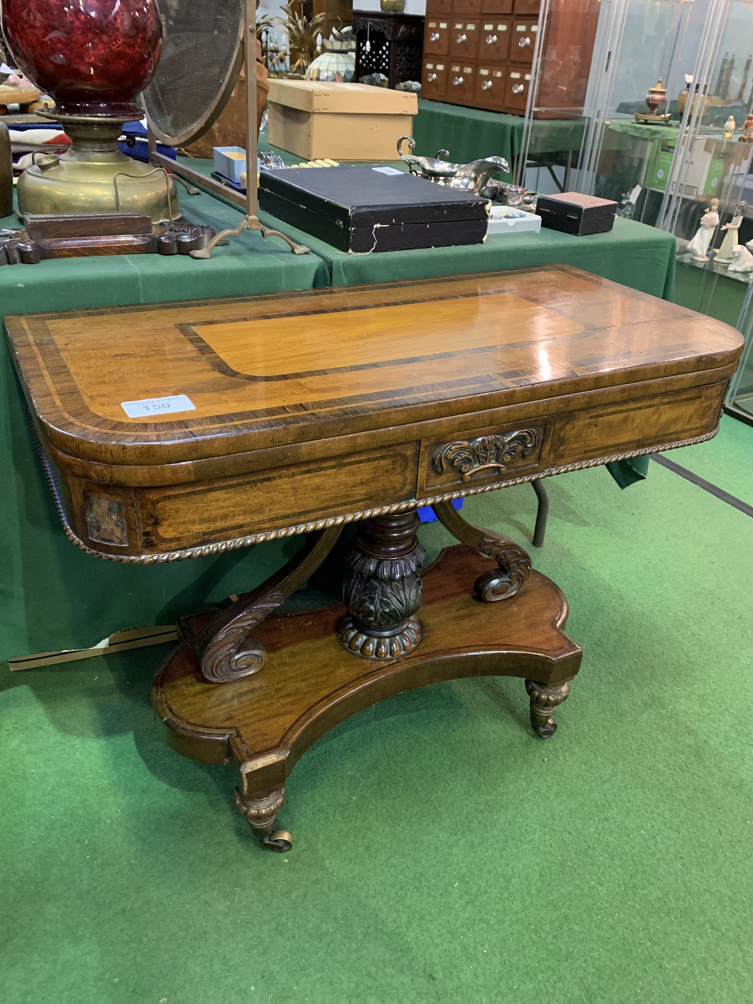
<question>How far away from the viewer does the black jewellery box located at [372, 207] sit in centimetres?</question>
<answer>~187 centimetres</answer>
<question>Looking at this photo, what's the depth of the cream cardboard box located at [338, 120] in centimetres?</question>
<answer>~243 centimetres</answer>
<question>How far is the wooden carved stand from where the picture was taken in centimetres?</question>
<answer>~188 centimetres</answer>
